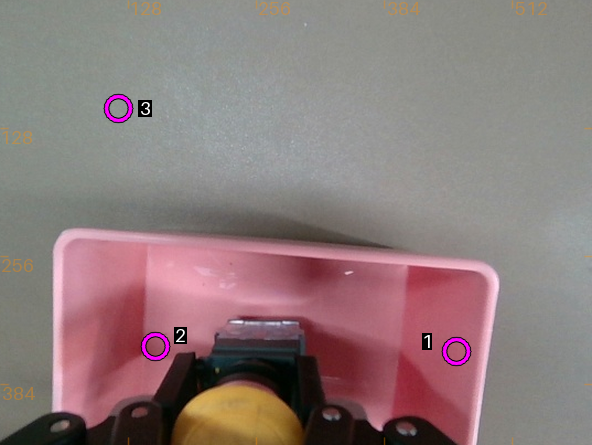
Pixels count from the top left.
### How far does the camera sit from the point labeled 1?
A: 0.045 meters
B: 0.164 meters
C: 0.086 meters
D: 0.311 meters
B: 0.164 meters

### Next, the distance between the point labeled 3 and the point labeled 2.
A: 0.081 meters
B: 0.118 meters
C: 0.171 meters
B: 0.118 meters

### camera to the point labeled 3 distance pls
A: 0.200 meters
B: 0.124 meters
A: 0.200 meters

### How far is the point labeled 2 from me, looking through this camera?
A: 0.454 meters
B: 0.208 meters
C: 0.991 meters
B: 0.208 meters

